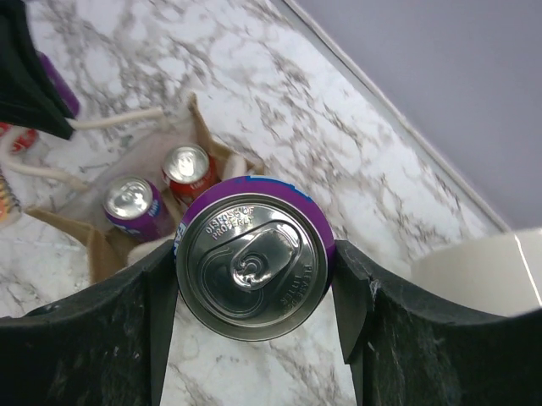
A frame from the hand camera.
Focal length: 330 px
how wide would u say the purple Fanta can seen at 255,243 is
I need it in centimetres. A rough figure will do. It's about 6 centimetres across.
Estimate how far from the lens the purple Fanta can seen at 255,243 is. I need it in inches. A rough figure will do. The depth is 5 inches.
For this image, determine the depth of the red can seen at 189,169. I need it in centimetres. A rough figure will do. About 40 centimetres from the camera.
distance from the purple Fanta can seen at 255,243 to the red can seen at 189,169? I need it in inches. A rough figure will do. Just about 12 inches.
